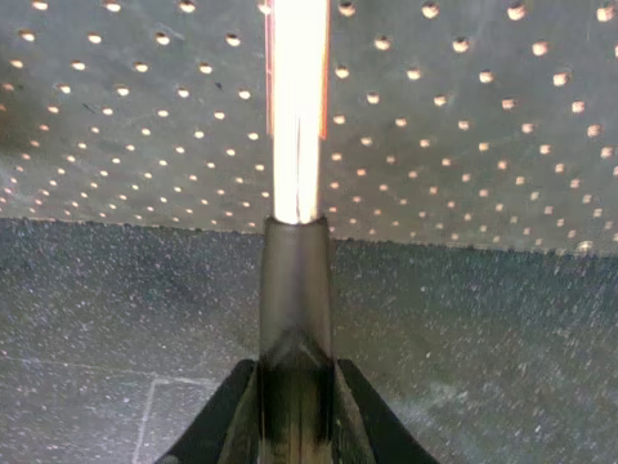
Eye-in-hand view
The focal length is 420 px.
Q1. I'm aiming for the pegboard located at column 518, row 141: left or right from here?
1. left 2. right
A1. 2.

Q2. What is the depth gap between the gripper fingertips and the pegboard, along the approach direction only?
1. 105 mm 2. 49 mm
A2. 1.

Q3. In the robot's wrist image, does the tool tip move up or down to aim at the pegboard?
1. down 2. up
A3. 2.

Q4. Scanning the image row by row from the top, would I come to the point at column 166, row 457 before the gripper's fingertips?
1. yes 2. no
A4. 2.

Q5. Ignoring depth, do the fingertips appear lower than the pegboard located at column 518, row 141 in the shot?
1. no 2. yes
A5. 2.

